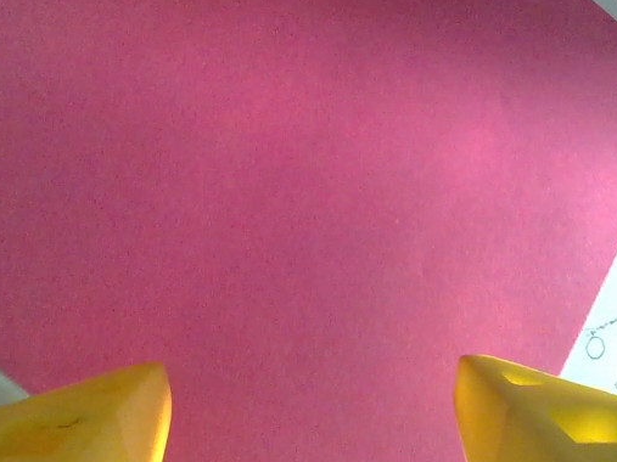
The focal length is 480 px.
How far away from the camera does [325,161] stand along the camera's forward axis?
0.12 m

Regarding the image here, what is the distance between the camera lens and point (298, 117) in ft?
0.40

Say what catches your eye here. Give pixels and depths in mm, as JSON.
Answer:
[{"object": "paper", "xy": [276, 161], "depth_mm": 119}]

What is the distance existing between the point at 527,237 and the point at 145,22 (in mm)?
117

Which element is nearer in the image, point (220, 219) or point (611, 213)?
point (220, 219)

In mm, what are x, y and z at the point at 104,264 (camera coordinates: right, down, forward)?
(-45, 7, 105)

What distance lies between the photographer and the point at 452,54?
0.453 feet

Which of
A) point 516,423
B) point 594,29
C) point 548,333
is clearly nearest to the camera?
point 516,423

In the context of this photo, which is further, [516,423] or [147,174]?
[147,174]

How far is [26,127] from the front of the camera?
0.348 feet

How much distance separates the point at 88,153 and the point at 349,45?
0.245ft

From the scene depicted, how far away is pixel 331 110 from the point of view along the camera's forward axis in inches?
4.93

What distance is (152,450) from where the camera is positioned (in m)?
0.09

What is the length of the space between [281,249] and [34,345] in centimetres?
5.7

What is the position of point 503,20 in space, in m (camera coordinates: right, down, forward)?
(0.061, -0.066, 0.145)

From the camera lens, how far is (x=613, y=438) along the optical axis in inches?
2.79

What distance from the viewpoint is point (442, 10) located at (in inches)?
5.52
